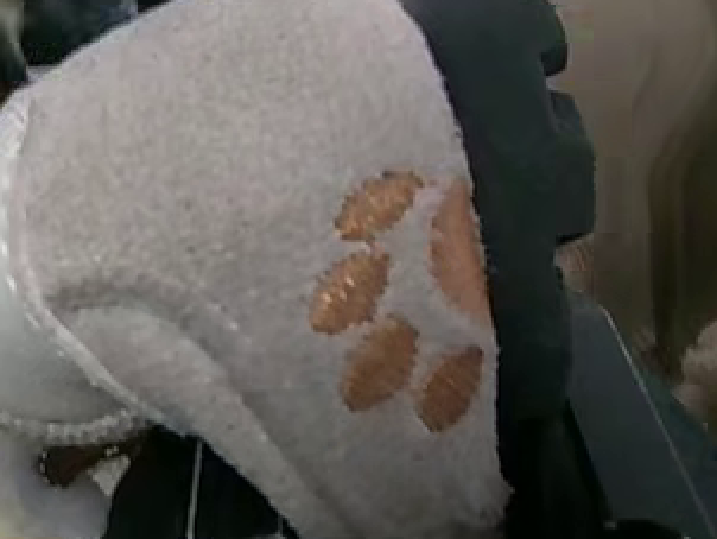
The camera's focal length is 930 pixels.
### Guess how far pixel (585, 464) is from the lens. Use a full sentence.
Pixel (585, 464) lies at roughly 63 millimetres from the camera.

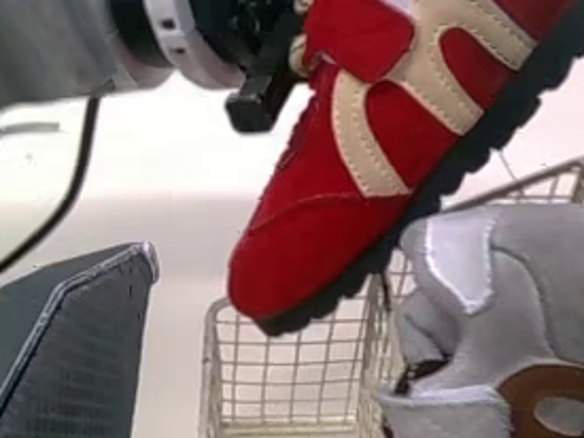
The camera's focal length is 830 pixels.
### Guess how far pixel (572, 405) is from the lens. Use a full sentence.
Pixel (572, 405) lies at roughly 202 millimetres from the camera.

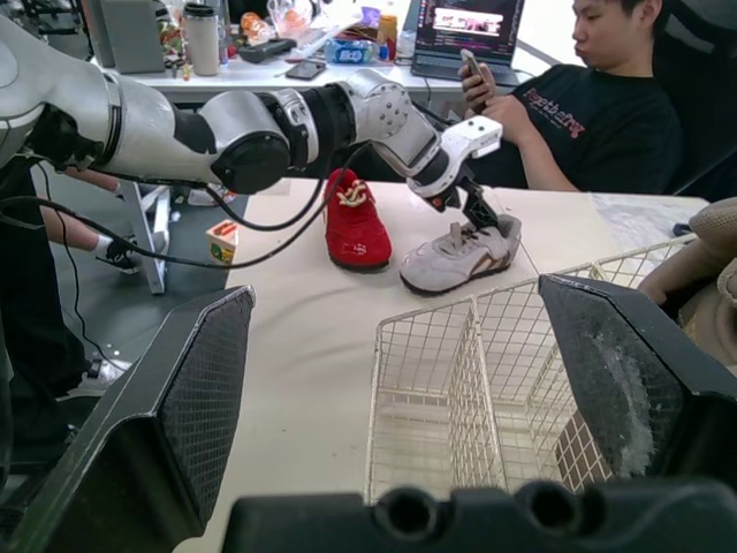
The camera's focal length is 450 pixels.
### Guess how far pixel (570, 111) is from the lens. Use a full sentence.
Pixel (570, 111) lies at roughly 925 millimetres from the camera.

